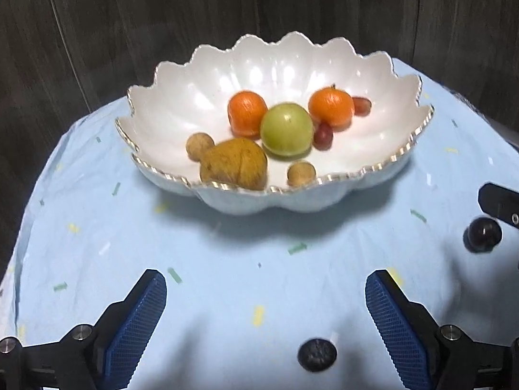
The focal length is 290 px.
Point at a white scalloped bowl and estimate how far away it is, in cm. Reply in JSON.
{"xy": [185, 101], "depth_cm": 31.2}
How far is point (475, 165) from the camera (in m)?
0.241
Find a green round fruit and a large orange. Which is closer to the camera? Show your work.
Green round fruit: pixel (286, 124), depth: about 24.0 cm
Large orange: pixel (330, 105), depth: about 26.8 cm
Comparison: 24.0 < 26.8
Closer to the camera: green round fruit
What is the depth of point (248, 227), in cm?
22.1
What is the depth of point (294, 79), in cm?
34.4
